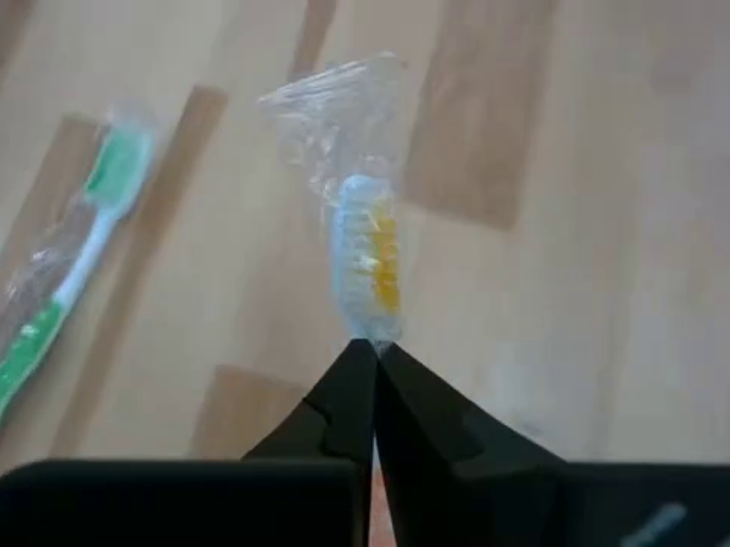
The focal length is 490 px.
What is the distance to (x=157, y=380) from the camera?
15.9cm

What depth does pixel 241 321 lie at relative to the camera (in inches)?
6.56

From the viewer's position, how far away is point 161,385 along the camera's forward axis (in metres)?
0.159

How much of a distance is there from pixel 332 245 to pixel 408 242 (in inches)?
1.09

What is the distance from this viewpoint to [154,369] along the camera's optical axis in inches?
6.28

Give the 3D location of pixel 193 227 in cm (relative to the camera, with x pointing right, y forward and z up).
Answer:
(-6.2, 17.3, 1.7)

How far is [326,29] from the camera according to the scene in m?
0.200

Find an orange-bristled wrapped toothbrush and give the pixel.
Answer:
(367,259)

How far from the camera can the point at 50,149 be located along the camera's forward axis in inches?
6.88

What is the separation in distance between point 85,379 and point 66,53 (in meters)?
0.128

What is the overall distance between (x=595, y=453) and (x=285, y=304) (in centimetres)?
11.5

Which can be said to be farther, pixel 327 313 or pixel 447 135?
pixel 447 135

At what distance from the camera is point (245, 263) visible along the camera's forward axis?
172 mm

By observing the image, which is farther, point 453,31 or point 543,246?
point 453,31

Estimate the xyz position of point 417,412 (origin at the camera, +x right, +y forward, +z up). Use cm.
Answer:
(0.7, 7.1, -2.0)

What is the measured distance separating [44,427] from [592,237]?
0.661 feet

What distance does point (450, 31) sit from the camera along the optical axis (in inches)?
8.08

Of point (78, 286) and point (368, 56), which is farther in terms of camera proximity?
point (368, 56)
